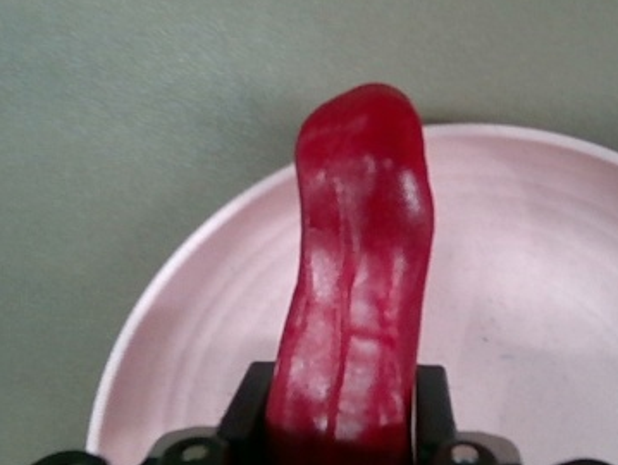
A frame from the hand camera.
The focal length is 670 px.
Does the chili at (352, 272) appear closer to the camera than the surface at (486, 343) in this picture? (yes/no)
yes
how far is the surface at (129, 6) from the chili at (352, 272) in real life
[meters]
0.118 m
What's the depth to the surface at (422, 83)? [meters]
0.187 m
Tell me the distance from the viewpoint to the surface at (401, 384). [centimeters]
12.3 cm
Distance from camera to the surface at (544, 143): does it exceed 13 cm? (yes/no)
yes
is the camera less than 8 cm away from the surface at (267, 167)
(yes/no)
no
